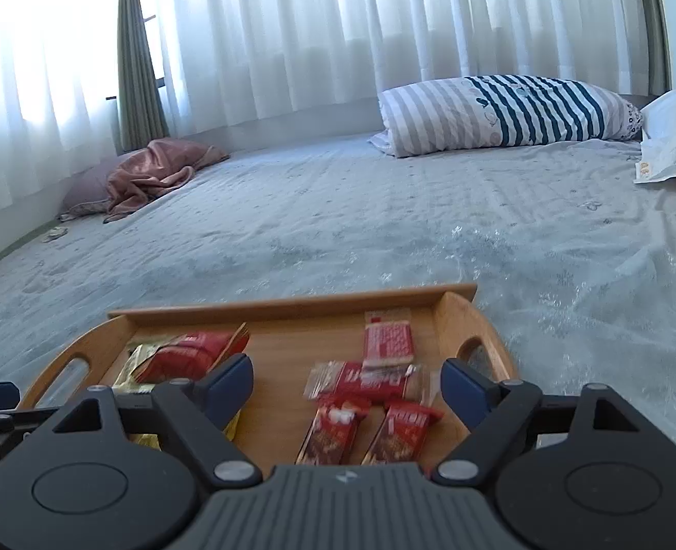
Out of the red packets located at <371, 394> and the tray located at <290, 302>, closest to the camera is the red packets.
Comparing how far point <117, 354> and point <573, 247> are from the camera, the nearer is point <117, 354>.
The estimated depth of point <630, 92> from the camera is 44.2 in.
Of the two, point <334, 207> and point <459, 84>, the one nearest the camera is point <334, 207>.
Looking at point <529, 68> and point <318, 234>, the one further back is point <529, 68>.
